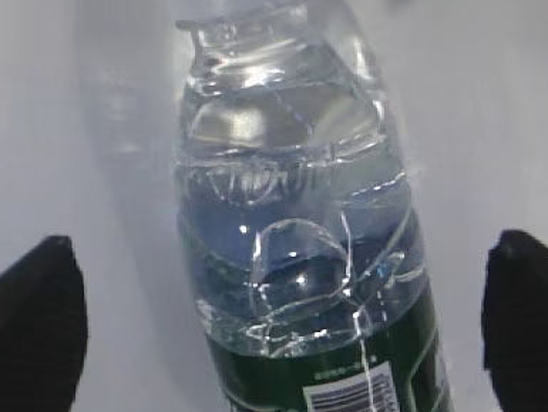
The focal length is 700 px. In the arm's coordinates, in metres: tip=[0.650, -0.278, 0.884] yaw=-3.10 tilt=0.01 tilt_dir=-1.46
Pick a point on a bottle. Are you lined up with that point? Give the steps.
Bottle: pixel (299, 220)
Going straight down, the gripper lands at: (278, 151)
Error right in the image ≈ 0.005 m
Error up in the image ≈ -0.015 m
Image right, in the arm's axes = (cos(yaw), sin(yaw)) = (cos(-3.10), sin(-3.10)) = (-0.999, -0.042)
Image up, in the arm's axes = (-sin(yaw), cos(yaw)) = (0.042, -0.999)
Move = error right × image right + error up × image up = 0.005 × (-0.999, -0.042) + (-0.015) × (0.042, -0.999) = (-0.006, 0.015) m
New position = tip + move = (0.650, -0.278) + (-0.006, 0.015) = (0.644, -0.263) m
Distance to move = √((-0.006)² + 0.015²) = 0.016 m
Lined up (within 0.02 m)? 0.016 < 0.02, so yes
